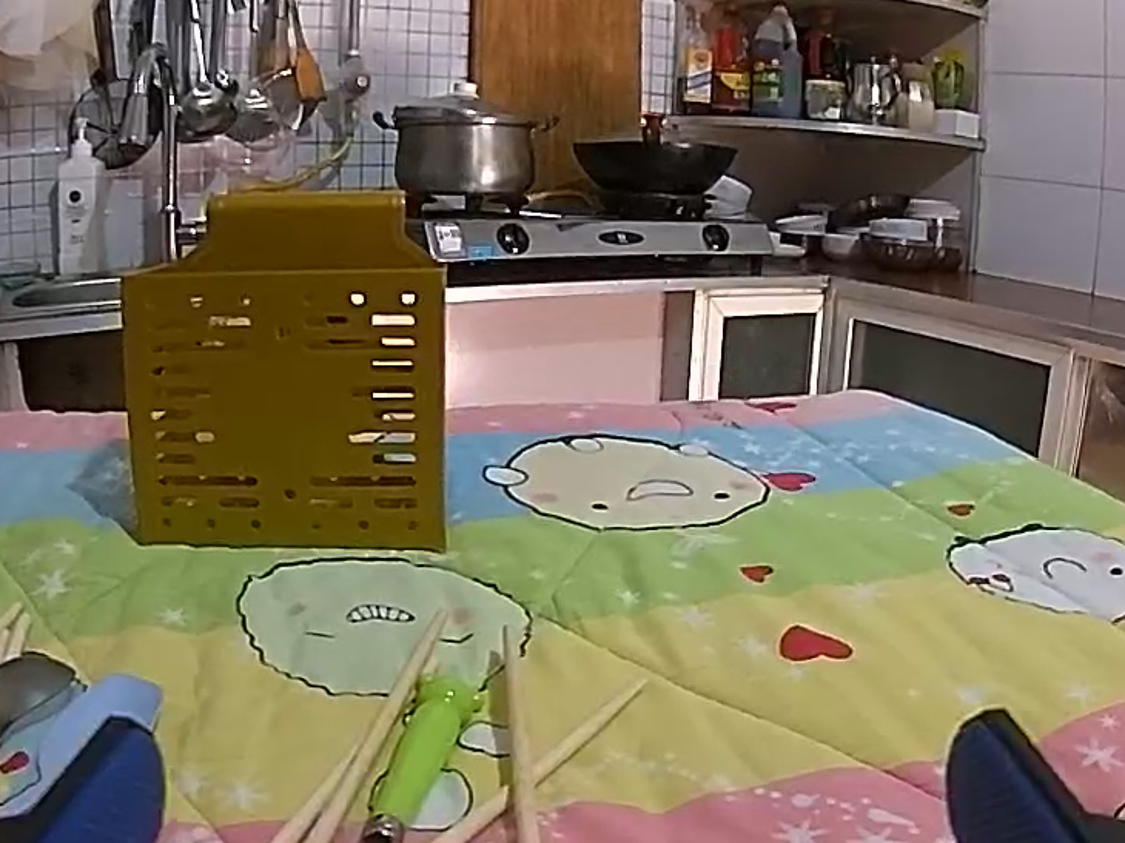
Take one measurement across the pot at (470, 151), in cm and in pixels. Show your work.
Physical span: about 23.5 cm
Edges: (396, 139), (533, 149)
Span in pixels = sqrt((533 - 396)^2 + (149 - 139)^2) = 137 px
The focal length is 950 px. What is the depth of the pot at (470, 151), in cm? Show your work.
Distance from the camera = focal length * physical span / span in pixels = 950 * 23.5 / 137 = 163.0 cm
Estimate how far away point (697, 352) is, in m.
1.655
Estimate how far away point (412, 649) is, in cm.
34.2
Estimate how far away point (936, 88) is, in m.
1.991
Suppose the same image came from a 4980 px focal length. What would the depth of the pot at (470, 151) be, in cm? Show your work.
Distance from the camera = focal length * physical span / span in pixels = 4980 * 23.5 / 137 = 854.2 cm
